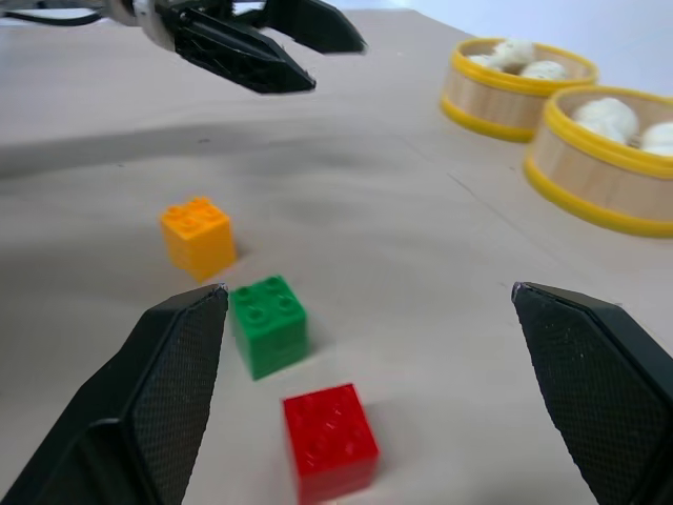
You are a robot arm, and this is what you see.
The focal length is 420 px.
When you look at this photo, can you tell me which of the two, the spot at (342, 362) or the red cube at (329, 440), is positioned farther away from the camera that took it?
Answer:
The spot at (342, 362).
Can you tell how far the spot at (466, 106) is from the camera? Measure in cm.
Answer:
45.9 cm.
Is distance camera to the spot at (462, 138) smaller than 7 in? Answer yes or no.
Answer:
No.
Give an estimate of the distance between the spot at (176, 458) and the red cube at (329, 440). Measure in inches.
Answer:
3.8 in.
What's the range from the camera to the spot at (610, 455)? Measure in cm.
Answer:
6.7 cm.
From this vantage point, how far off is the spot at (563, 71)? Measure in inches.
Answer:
18.8 in.
